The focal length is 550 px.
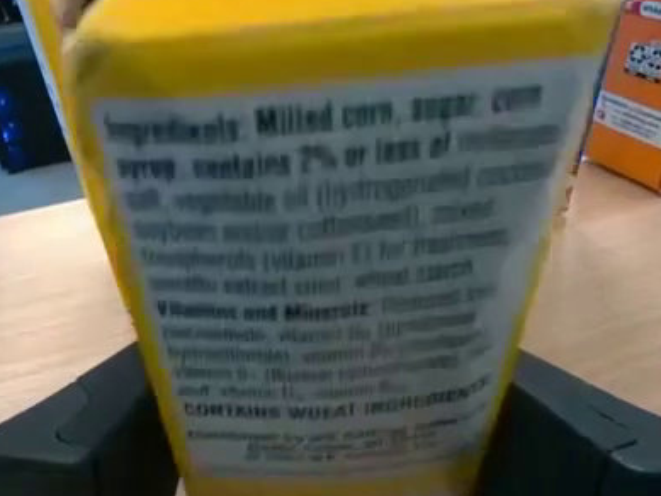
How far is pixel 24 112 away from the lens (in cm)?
234.6

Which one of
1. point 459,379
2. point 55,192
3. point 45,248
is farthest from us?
point 55,192

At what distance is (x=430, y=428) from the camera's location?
71 millimetres

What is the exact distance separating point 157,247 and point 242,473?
0.037 meters

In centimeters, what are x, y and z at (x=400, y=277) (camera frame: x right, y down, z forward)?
(0.7, 0.3, 5.6)

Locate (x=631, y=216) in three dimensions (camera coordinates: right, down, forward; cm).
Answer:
(11.7, -1.2, 22.8)

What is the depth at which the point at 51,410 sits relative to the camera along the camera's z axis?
0.063m

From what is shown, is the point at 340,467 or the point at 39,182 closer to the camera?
the point at 340,467

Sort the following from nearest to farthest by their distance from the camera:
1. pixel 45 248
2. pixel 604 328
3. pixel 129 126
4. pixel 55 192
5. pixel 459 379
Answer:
pixel 129 126 < pixel 459 379 < pixel 604 328 < pixel 45 248 < pixel 55 192

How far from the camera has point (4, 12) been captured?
2.470m

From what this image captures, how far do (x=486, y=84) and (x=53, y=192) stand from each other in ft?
8.306

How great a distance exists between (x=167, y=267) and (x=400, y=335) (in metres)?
0.026

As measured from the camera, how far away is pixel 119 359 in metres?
0.081

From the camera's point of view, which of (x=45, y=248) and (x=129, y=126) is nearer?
(x=129, y=126)

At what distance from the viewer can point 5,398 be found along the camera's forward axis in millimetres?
153

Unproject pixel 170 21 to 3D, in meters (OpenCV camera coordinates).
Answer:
(-0.013, -0.018, 0.042)

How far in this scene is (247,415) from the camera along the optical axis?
0.216ft

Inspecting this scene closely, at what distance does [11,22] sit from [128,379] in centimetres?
305.3

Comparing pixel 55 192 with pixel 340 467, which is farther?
pixel 55 192

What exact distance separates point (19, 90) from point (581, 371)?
2.679 meters

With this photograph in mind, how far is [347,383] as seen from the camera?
0.064 meters

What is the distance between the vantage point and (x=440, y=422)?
2.77 inches
